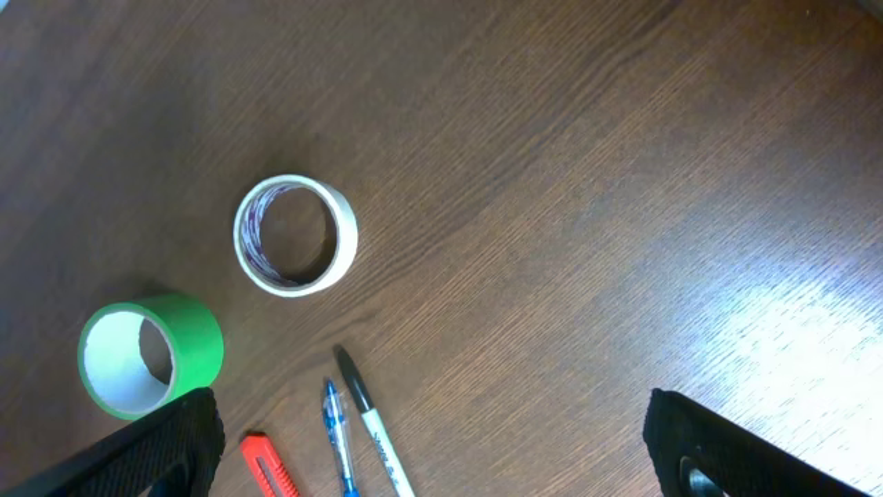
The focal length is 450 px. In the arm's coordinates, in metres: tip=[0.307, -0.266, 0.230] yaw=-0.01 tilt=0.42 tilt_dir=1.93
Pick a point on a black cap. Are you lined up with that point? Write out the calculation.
Black cap: pixel (345, 361)
Where the gripper would land: (490, 283)
Offset right in the picture ≈ -0.111 m
Offset up in the picture ≈ -0.064 m
Picture right, in the arm's axes = (cos(yaw), sin(yaw)) = (cos(-0.01), sin(-0.01)) = (1.000, -0.010)
Picture up, in the arm's axes = (-sin(yaw), cos(yaw)) = (0.010, 1.000)
Move = offset right · picture right + offset up · picture up = -0.111 · (1.000, -0.010) + (-0.064) · (0.010, 1.000) = (-0.112, -0.063) m
Goal = tip + move = (0.307, -0.266) + (-0.112, -0.063) = (0.195, -0.329) m
Distance to move = √((-0.112)² + (-0.063)²) = 0.129 m
Lined up (within 0.02 m)? 0.129 ≥ 0.02, so no
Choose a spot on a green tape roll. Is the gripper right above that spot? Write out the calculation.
Green tape roll: pixel (124, 387)
Where the gripper would land: (490, 283)
Offset right in the picture ≈ -0.289 m
Offset up in the picture ≈ -0.090 m
Picture right, in the arm's axes = (cos(yaw), sin(yaw)) = (cos(-0.01), sin(-0.01)) = (1.000, -0.010)
Picture up, in the arm's axes = (-sin(yaw), cos(yaw)) = (0.010, 1.000)
Move = offset right · picture right + offset up · picture up = -0.289 · (1.000, -0.010) + (-0.090) · (0.010, 1.000) = (-0.290, -0.087) m
Goal = tip + move = (0.307, -0.266) + (-0.290, -0.087) = (0.017, -0.353) m
Distance to move = √((-0.290)² + (-0.087)²) = 0.303 m
Lined up (within 0.02 m)? 0.303 ≥ 0.02, so no
